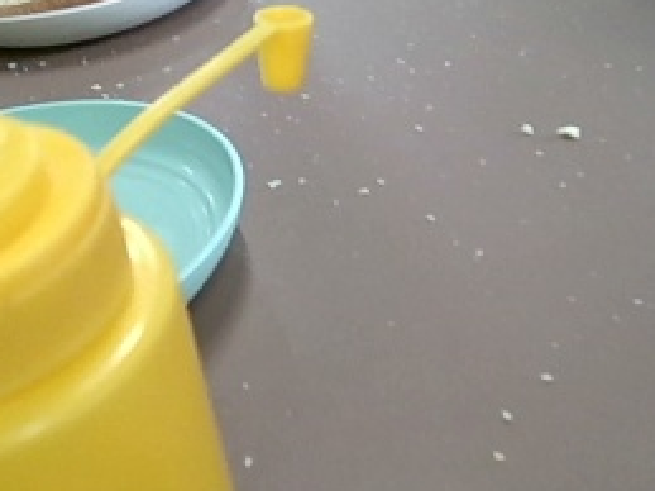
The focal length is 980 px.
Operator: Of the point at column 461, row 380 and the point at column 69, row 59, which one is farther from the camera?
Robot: the point at column 69, row 59
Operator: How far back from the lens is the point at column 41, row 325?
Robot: 3.5 inches
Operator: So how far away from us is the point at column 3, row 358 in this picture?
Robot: 3.5 inches
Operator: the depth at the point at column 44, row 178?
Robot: 3.7 inches
